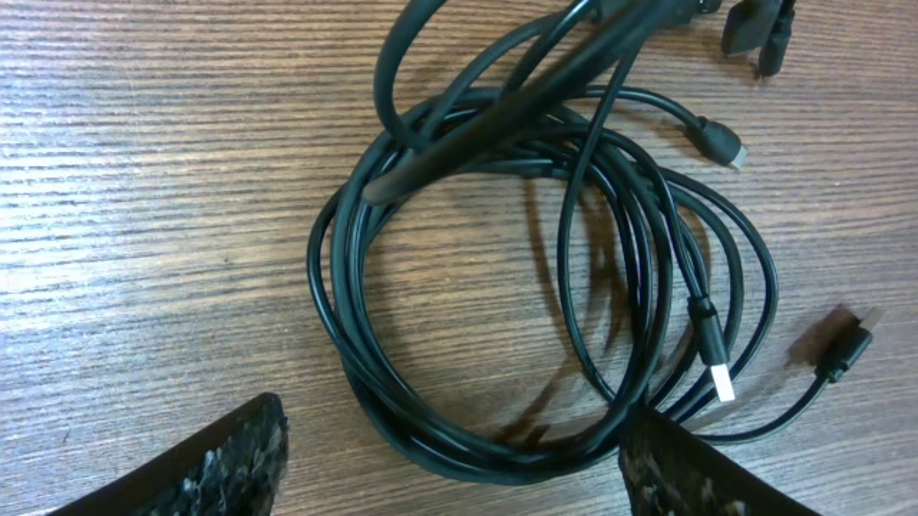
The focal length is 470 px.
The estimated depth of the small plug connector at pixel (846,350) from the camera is 17.3 centimetres.
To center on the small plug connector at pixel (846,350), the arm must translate right.
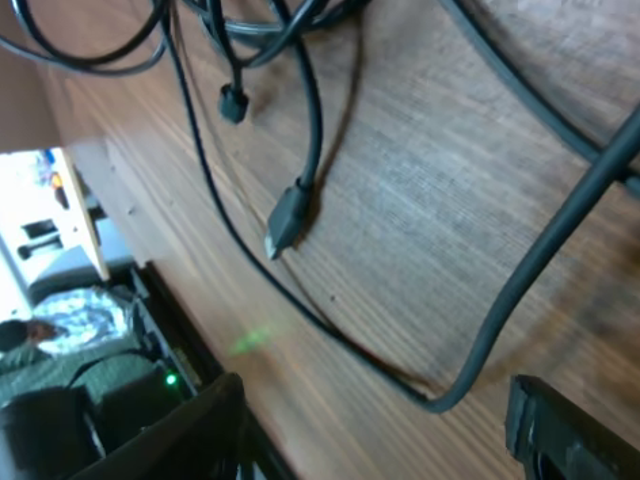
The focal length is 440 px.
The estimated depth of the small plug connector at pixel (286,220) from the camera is 16.6 centimetres.
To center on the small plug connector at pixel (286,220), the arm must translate left.
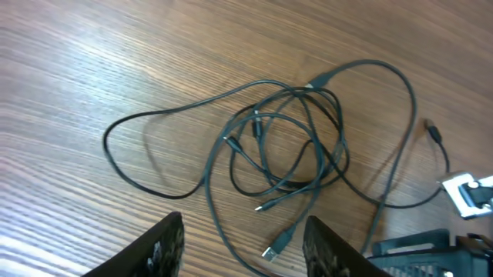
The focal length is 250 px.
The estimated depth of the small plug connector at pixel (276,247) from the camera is 28.2 centimetres.
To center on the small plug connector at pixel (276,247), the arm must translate right.
